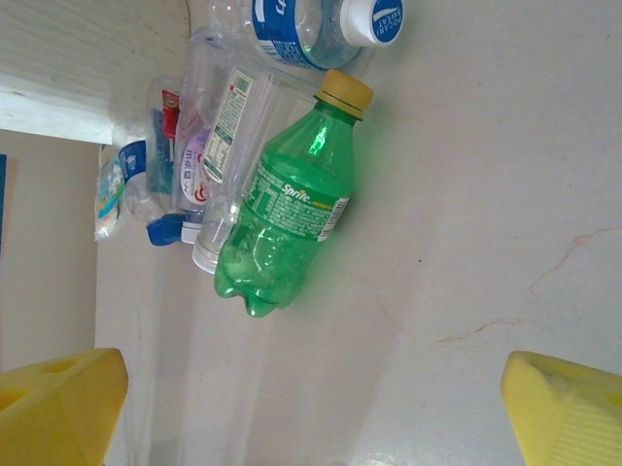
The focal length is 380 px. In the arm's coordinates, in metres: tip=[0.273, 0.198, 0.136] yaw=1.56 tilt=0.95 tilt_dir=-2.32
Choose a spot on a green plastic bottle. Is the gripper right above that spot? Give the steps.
Green plastic bottle: pixel (301, 188)
Where the gripper would land: (501, 325)
Offset right in the image ≈ -0.085 m
Offset up in the image ≈ 0.071 m
Image right, in the arm's axes = (cos(yaw), sin(yaw)) = (cos(1.56), sin(1.56)) = (0.011, 1.000)
Image up, in the arm's axes = (-sin(yaw), cos(yaw)) = (-1.000, 0.011)
Move = offset right · image right + offset up · image up = -0.085 · (0.011, 1.000) + 0.071 · (-1.000, 0.011) = (-0.072, -0.084) m
Target = tip + move = (0.273, 0.198) + (-0.072, -0.084) = (0.201, 0.114) m
Distance to move = √((-0.072)² + (-0.084)²) = 0.111 m
Lined up (within 0.02 m)? 0.111 ≥ 0.02, so no
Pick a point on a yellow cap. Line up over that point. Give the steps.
Yellow cap: pixel (342, 91)
Where the gripper would land: (501, 325)
Offset right in the image ≈ -0.062 m
Offset up in the image ≈ 0.122 m
Image right, in the arm's axes = (cos(yaw), sin(yaw)) = (cos(1.56), sin(1.56)) = (0.011, 1.000)
Image up, in the arm's axes = (-sin(yaw), cos(yaw)) = (-1.000, 0.011)
Move = offset right · image right + offset up · image up = -0.062 · (0.011, 1.000) + 0.122 · (-1.000, 0.011) = (-0.123, -0.061) m
Target = tip + move = (0.273, 0.198) + (-0.123, -0.061) = (0.150, 0.137) m
Distance to move = √((-0.123)² + (-0.061)²) = 0.137 m
Lined up before moving (within 0.02 m)? 0.137 ≥ 0.02, so no
